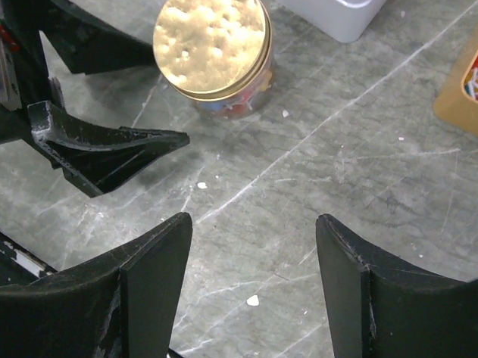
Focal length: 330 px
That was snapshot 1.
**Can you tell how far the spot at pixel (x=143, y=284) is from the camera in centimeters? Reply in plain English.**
It's about 9.6 centimeters away.

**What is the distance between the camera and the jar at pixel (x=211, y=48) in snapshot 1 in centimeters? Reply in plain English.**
Somewhere near 22.2 centimeters.

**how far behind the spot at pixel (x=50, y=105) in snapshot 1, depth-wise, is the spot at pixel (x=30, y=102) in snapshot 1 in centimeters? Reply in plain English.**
The gap is 3.7 centimeters.

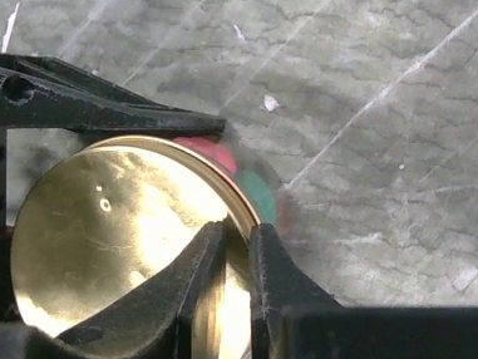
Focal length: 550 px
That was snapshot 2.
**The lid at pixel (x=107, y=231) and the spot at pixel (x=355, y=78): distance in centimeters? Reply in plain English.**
I'd say 10.5 centimeters.

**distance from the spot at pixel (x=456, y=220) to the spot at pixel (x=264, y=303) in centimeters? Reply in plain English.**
Roughly 13.8 centimeters in a straight line.

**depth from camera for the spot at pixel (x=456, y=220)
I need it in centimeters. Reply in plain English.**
20.2 centimeters.

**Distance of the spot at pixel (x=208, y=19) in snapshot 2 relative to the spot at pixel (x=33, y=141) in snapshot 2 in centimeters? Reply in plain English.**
That's roughly 9.6 centimeters.

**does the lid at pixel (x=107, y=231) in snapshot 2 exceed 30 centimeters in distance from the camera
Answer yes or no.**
No.

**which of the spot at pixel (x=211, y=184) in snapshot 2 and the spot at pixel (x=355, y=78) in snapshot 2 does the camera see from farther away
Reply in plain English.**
The spot at pixel (x=355, y=78) in snapshot 2 sits farther back.

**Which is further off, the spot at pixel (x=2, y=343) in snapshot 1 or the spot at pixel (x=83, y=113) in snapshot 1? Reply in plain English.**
The spot at pixel (x=83, y=113) in snapshot 1 is farther.

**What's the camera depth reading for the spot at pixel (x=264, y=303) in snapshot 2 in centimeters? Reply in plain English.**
Looks like 8.9 centimeters.

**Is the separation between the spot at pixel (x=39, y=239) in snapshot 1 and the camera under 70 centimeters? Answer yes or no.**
Yes.

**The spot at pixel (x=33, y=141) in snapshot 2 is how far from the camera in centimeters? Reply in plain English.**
24.3 centimeters or so.

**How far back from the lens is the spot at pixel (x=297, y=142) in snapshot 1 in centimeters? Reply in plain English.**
Estimated at 27.6 centimeters.

